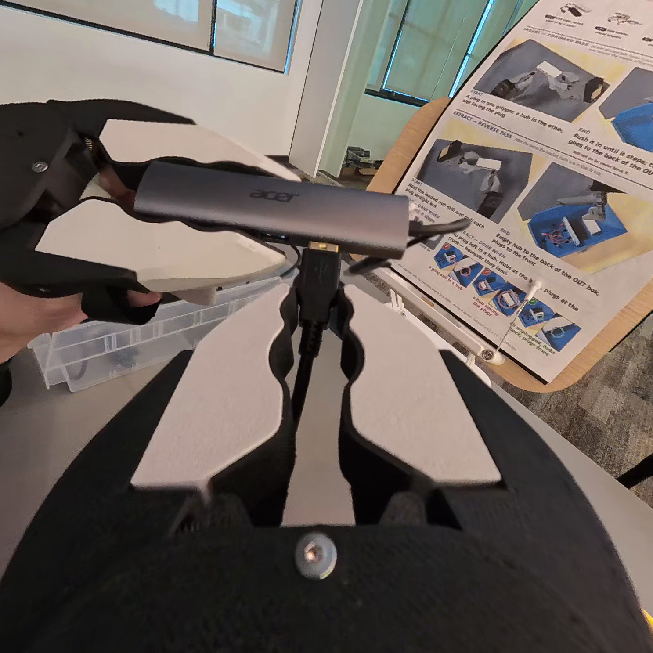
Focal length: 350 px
From where this photo was taken, how far away is the black USB plug seen at <315, 279>? I need it in m. A rough figure will do. Leave out the unit.

0.13

From where this photo was taken, how far away is the spot at <119, 93>? I need it in m. A rough figure will do. Leave out the unit.

2.28

From where this photo was taken, how far away is the printed instruction sheet seen at <561, 160>? I need it in m. A rough figure will do. Leave out the unit.

0.37

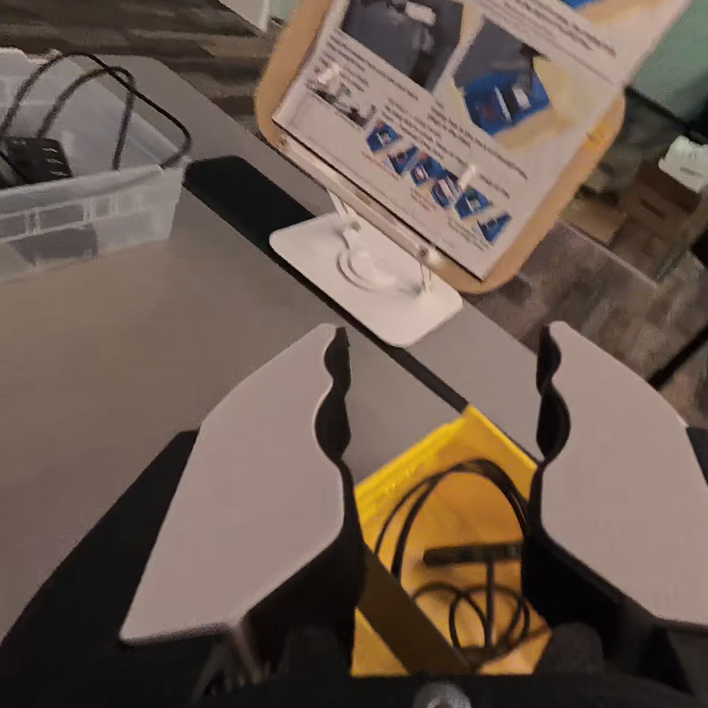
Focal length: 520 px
From where this photo was taken, how far away is the spot at <533, 284>? I need it in m. A rough figure will do. Leave out the unit.

2.18

From where this photo was taken, how far away is the yellow bin seen at <472, 428>? I need it in m. A rough figure will do. Leave out the unit.

0.42

From where this photo was taken, how far away is the blurred instruction sheet seen at <533, 9>? I need it in m. A rough figure will do. Leave out the unit.

0.42

